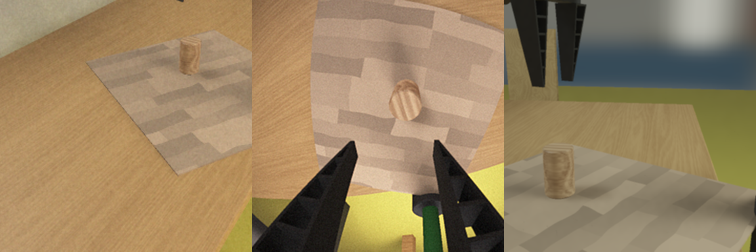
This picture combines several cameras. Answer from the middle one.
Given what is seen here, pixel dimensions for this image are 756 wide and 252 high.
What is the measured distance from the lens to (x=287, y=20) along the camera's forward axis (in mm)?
218

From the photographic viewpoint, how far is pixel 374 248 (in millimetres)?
2110

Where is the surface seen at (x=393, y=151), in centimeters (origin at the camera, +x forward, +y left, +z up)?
(29.9, -2.8, -4.8)

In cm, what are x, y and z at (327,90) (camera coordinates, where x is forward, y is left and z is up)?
(26.5, 8.7, 5.9)

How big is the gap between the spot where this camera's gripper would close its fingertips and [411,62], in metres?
0.153

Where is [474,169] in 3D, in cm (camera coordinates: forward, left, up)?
(29.1, -20.1, -9.4)

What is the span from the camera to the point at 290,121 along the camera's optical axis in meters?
0.317

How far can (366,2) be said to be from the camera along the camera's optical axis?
0.188 meters

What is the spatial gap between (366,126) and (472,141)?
0.637 feet

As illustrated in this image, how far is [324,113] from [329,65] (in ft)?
0.289

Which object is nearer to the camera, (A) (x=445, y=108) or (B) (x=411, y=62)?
(B) (x=411, y=62)

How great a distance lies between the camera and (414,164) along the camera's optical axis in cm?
30.5

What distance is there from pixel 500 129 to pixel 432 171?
0.520 ft

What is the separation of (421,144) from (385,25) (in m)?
0.206

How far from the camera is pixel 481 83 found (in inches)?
8.21

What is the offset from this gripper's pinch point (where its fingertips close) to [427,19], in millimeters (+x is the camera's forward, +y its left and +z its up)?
(67, -50, 167)

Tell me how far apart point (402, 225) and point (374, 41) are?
6.105ft

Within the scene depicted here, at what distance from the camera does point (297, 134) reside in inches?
12.98

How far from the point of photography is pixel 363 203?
1451 millimetres

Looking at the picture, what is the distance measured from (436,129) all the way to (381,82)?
0.120m

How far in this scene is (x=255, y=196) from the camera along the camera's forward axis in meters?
0.593

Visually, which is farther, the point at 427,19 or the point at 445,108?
the point at 445,108
